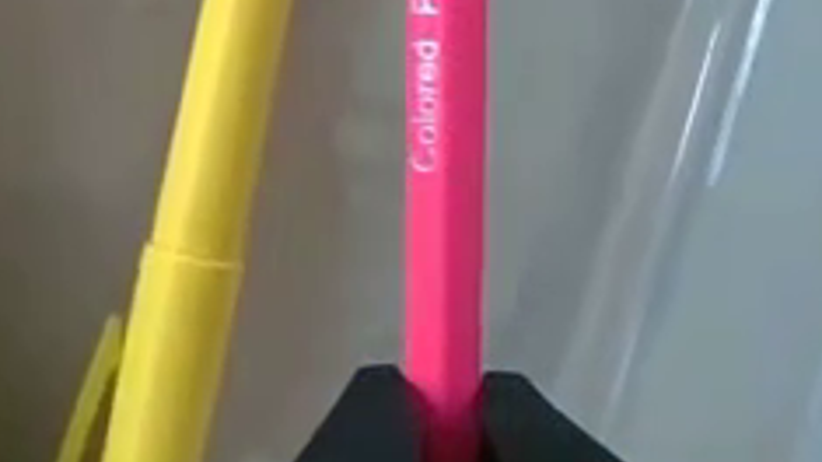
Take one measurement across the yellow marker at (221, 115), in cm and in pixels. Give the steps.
Physical span ~ 1.0 cm
Edge pixels: (179, 107), (268, 125)
Span in the image = sqrt((268 - 179)**2 + (125 - 107)**2) = 91 px
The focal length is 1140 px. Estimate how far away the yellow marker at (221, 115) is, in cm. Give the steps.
Depth = focal length * physical span / span in the image = 1140 * 1.0 / 91 = 12.5 cm
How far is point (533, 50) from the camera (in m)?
0.14
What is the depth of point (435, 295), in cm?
9.8
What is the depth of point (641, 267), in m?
0.14
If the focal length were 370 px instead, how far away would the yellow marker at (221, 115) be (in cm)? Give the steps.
Depth = focal length * physical span / span in the image = 370 * 1.0 / 91 = 4.1 cm
